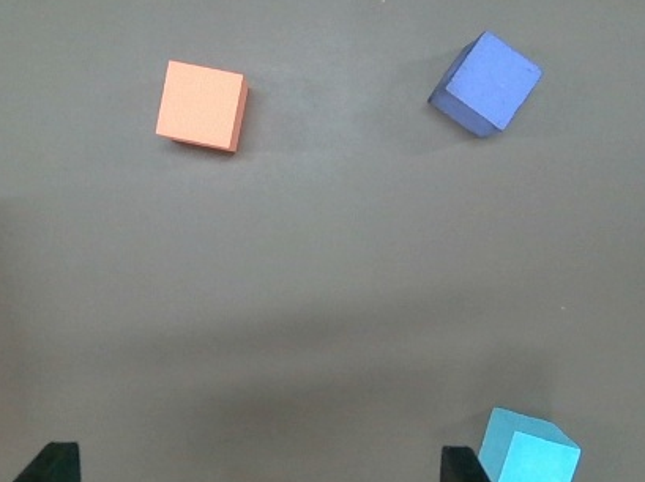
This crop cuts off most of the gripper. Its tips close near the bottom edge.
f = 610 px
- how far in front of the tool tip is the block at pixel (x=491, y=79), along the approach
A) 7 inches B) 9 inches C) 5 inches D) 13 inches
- D
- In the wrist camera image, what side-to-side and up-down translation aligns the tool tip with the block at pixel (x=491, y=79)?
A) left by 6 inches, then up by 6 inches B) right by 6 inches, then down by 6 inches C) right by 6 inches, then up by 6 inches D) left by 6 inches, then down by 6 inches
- C
